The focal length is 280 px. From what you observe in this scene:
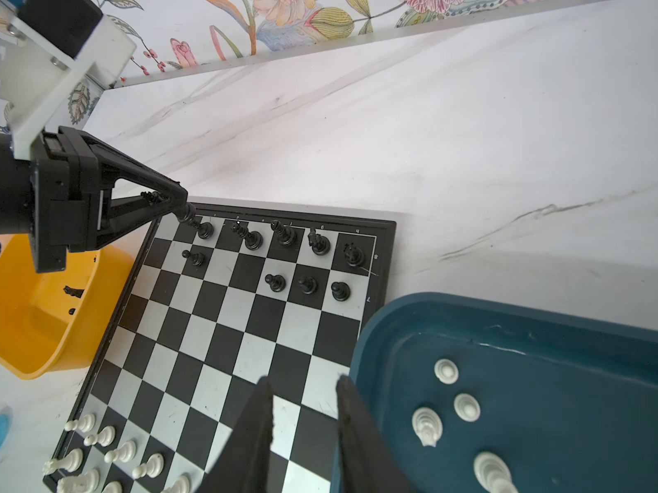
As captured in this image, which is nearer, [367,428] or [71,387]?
[367,428]

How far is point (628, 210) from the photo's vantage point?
9.07 inches

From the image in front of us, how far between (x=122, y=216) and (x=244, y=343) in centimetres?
14.7

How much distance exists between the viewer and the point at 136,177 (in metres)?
0.18

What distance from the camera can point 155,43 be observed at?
1.632 feet

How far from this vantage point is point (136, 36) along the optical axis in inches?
19.38

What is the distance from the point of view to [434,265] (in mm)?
255

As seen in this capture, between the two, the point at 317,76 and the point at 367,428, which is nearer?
the point at 367,428

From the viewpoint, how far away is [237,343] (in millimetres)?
262

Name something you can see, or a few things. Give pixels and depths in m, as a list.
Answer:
- blue tray (557,342): 0.192 m

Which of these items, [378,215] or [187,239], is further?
[187,239]

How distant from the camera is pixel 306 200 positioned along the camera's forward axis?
0.32 metres

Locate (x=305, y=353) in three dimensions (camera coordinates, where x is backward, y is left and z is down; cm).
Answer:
(-24.1, 2.2, 8.6)

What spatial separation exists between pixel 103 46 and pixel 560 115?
0.36 meters

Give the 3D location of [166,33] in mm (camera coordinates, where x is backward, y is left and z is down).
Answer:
(-473, 305, -375)

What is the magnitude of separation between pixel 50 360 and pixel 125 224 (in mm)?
199

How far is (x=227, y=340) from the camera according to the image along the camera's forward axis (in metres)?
0.27

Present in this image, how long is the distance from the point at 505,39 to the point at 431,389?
0.34m
